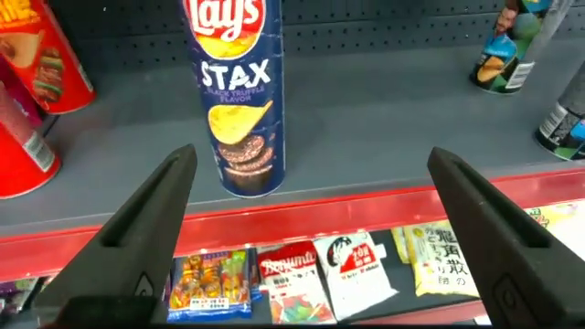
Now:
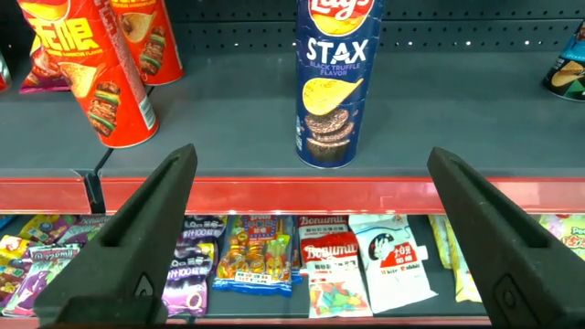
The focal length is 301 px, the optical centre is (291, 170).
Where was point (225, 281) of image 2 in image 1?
[179, 312]
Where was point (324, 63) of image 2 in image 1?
[221, 89]
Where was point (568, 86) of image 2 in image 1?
[492, 80]
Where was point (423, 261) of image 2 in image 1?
[382, 260]
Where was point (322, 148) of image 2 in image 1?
[243, 177]
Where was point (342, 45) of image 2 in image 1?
[238, 68]
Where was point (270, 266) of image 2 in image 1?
[226, 288]
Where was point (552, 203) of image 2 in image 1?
hidden
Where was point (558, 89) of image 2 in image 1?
[484, 83]
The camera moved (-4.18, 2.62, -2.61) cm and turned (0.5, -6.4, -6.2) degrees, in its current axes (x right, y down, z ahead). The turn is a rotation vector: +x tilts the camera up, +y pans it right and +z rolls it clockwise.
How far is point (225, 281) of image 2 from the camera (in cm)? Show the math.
In image 1: (179, 312)
Lens distortion: small
Corrected for the turn = (179, 312) rotated by (-0.5, 6.4, 6.2) degrees = (201, 299)
Parallax in x = 201 − 225 = -24 px
Pixels from centre = 201 − 291 = -90 px
Depth = (focal length × move right − pixels from centre × move ahead) ÷ parallax = (301 × (-4.18) − (-90) × (-2.61)) ÷ (-24) = (-1258.18 − 234.9) ÷ (-24) = -1493.08 ÷ (-24) = 62.2 cm
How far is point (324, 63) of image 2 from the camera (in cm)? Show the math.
In image 1: (221, 89)
Lens distortion: small
Corrected for the turn = (221, 89) rotated by (-0.5, 6.4, 6.2) degrees = (264, 88)
Parallax in x = 264 − 324 = -60 px
Pixels from centre = 264 − 291 = -27 px
Depth = (focal length × move right − pixels from centre × move ahead) ÷ parallax = (301 × (-4.18) − (-27) × (-2.61)) ÷ (-60) = (-1258.18 − 70.47) ÷ (-60) = -1328.65 ÷ (-60) = 22.1 cm
